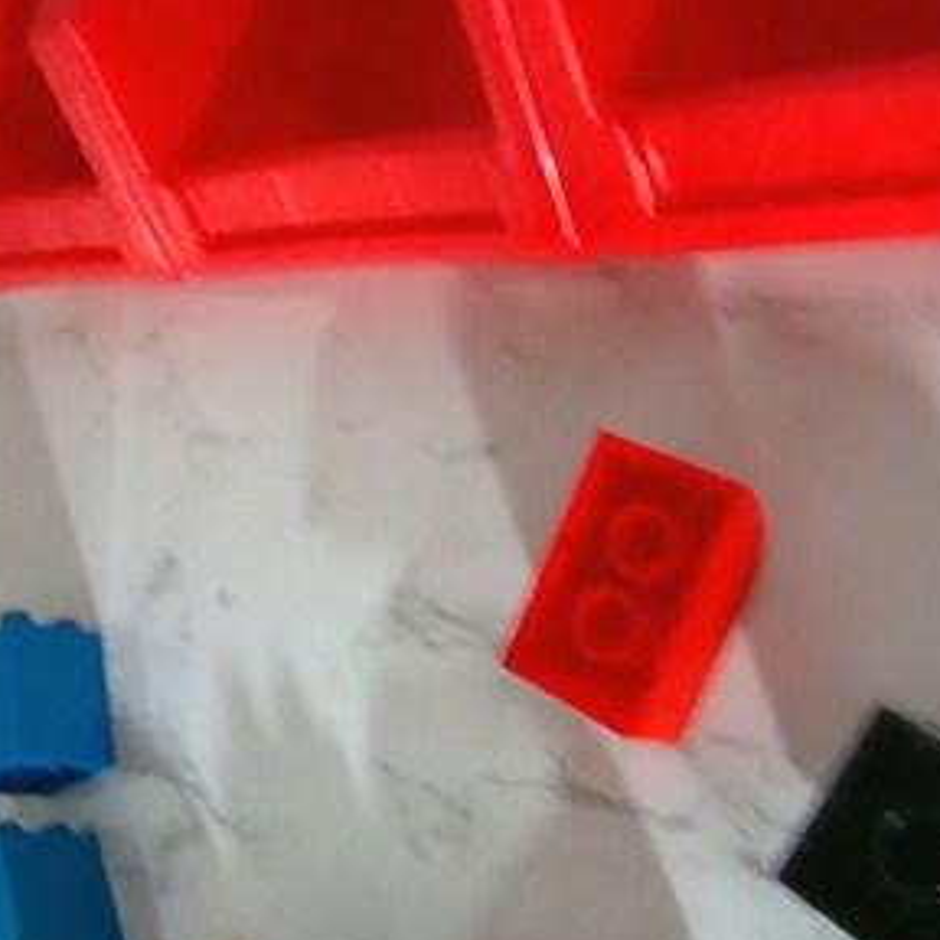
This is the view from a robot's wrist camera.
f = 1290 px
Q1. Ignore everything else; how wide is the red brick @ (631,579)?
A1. 1.4in

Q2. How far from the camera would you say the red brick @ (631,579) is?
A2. 9.0in

